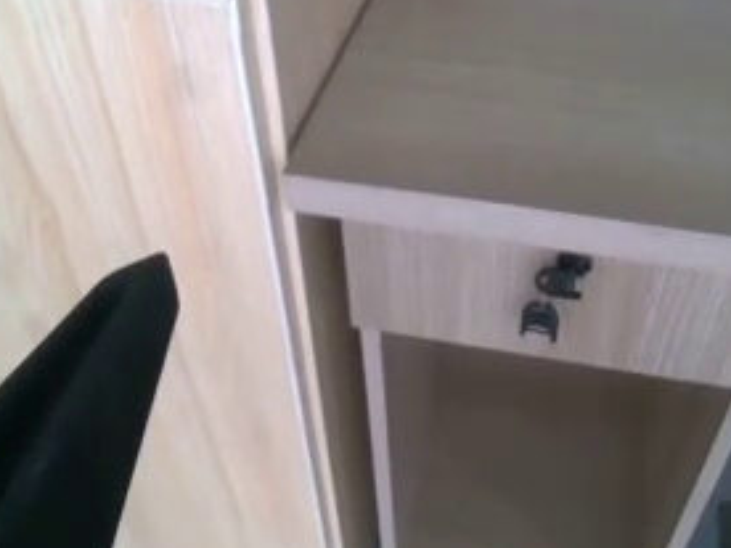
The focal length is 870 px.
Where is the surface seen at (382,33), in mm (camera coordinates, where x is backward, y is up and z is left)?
(-592, 161, -12)

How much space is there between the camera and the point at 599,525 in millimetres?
909

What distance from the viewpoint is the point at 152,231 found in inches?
21.80

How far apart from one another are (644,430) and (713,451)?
1.126 feet

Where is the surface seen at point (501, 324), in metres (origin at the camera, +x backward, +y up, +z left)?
(-0.554, -0.034, -0.088)

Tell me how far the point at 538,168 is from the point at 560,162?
0.045 feet

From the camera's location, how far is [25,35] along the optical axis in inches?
18.62

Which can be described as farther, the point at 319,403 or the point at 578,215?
the point at 319,403

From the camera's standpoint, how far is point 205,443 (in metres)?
0.718

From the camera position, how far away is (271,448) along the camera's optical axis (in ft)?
2.307

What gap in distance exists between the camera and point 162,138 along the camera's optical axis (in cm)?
50.0

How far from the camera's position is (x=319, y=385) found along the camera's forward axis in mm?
649

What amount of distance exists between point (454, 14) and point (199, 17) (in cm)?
22.4

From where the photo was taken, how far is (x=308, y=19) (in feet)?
1.682

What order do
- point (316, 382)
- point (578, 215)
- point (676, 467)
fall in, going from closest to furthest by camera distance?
point (578, 215) < point (316, 382) < point (676, 467)

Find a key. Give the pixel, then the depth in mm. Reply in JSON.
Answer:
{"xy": [549, 300], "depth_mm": 529}

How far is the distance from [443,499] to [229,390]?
1.223 feet

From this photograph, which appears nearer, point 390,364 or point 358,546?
point 390,364
